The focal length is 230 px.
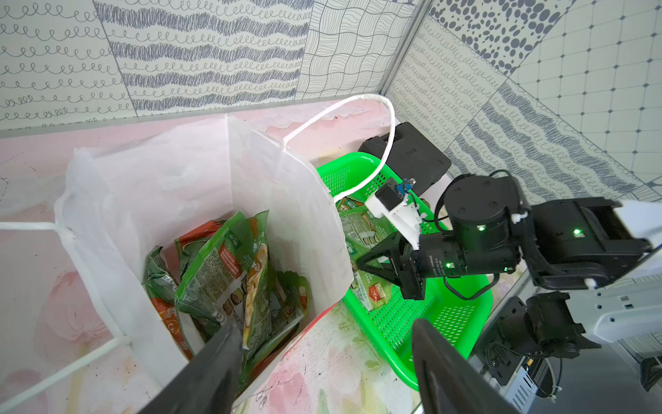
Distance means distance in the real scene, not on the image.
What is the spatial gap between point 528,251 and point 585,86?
1.746 ft

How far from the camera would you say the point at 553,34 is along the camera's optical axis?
0.528 metres

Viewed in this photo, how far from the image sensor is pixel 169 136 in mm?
208

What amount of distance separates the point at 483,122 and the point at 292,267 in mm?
709

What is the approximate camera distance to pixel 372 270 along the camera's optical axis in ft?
1.210

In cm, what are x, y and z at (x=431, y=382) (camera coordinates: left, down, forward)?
(-3.6, 5.9, 8.1)

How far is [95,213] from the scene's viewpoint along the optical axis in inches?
7.41

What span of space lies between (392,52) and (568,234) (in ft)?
2.622

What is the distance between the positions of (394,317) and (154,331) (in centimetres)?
39.9

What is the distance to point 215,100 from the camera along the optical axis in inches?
23.92

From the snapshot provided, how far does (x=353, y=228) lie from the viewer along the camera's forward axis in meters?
0.479

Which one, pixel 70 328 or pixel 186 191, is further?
pixel 70 328

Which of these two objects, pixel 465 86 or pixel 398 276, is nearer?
pixel 398 276

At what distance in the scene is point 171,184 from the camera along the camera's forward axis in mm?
252

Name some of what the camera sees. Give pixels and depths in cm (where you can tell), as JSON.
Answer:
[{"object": "cord handle", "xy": [393, 123]}, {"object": "bag", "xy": [171, 168], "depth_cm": 23.5}]

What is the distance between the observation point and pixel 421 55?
0.790 m

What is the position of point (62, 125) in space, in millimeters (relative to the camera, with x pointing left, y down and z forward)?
(531, -142, 465)

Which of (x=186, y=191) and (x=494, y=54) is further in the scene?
(x=494, y=54)
